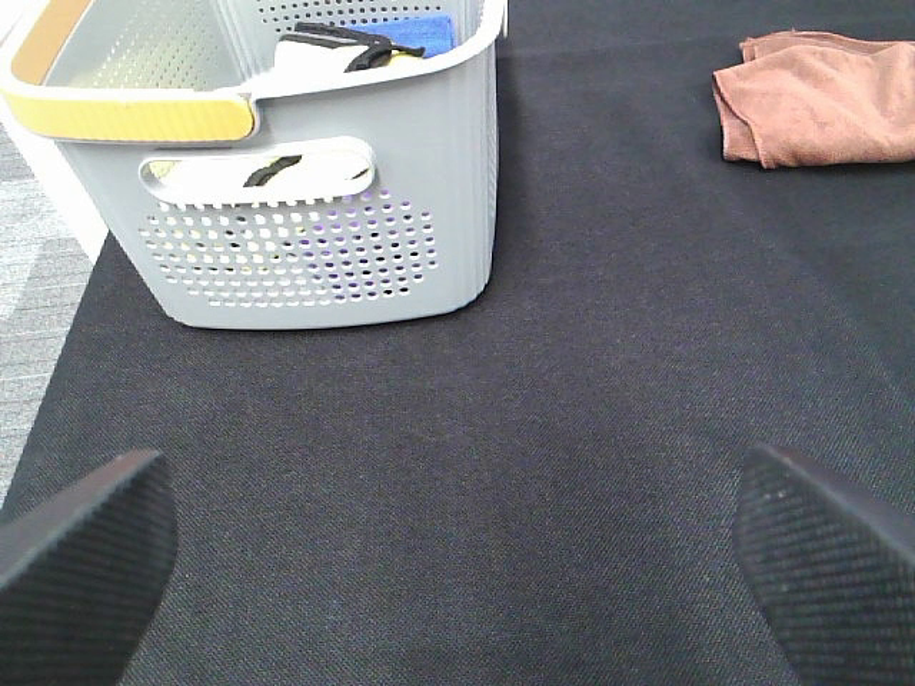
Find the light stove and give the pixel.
not in the image
Locate a yellow handle and estimate the distance from the camera (cm).
<130, 116>, 30.1 cm
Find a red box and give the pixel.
not in this picture
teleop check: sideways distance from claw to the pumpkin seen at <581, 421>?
not found
